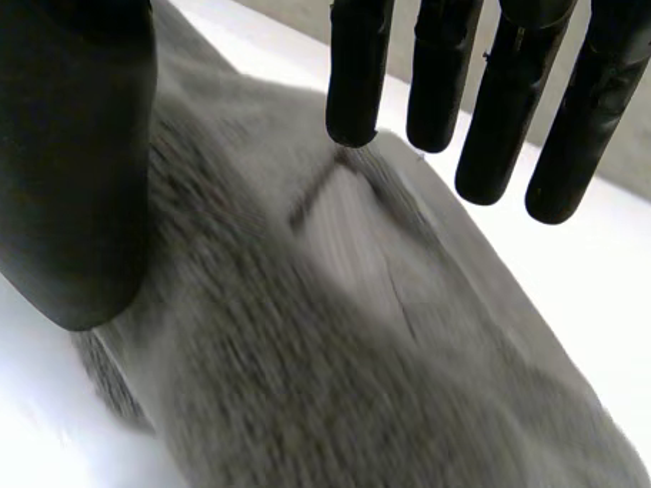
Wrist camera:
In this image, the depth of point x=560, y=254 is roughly 42.8 centimeters.
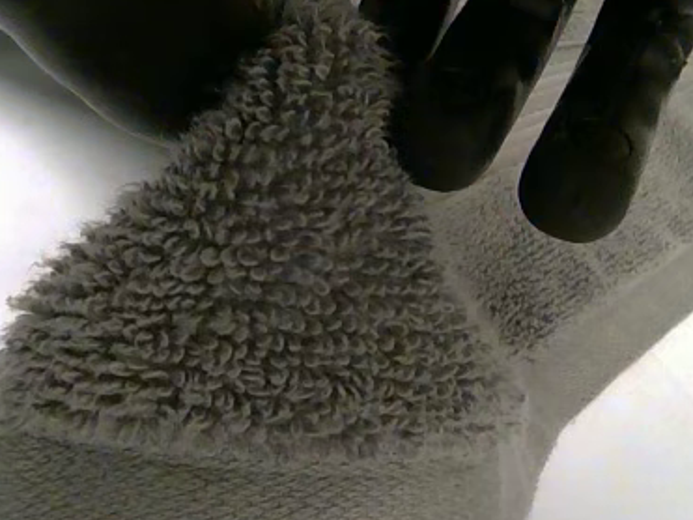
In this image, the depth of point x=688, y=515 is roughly 19.6 centimeters.
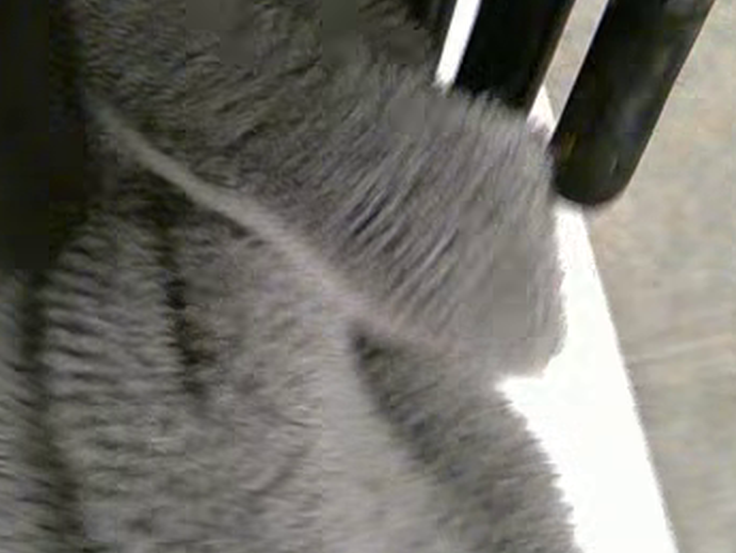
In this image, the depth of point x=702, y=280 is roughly 62.5 centimeters.
